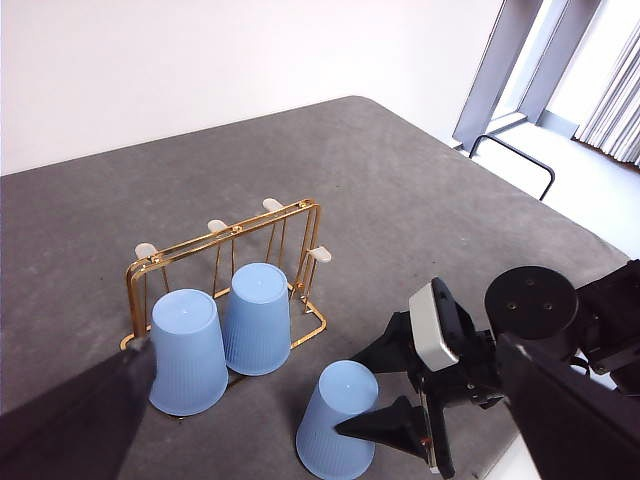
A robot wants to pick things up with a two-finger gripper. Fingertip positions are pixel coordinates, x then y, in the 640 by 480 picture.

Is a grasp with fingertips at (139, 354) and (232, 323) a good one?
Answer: Yes

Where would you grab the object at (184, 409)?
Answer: [[139, 343], [232, 335]]

